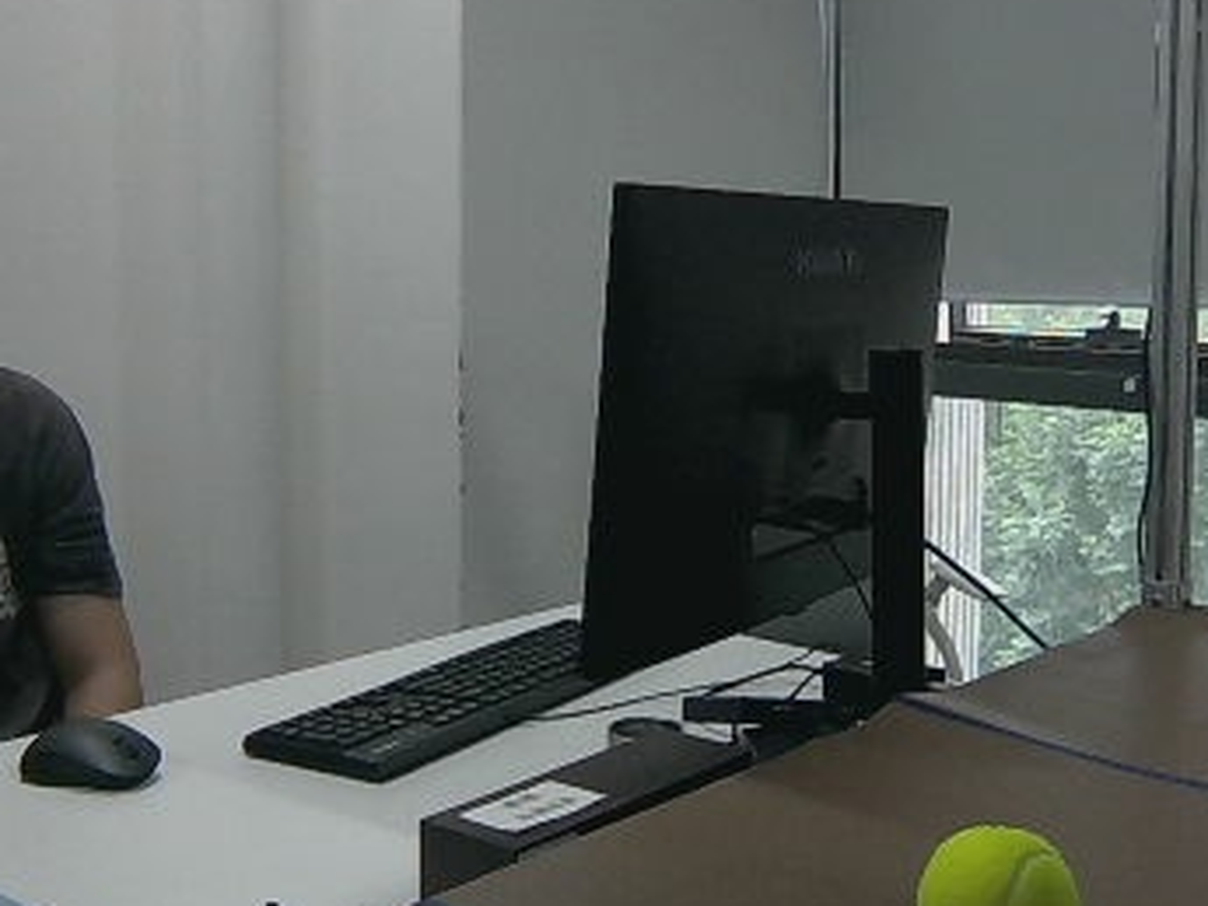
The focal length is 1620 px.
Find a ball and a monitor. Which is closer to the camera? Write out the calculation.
Ball: at (999, 893), depth ~ 66.2 cm
Monitor: at (758, 473), depth ~ 118.2 cm
Comparison: 66.2 < 118.2
Answer: ball
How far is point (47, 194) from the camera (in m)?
2.565
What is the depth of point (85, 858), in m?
1.069
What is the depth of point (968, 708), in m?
1.082
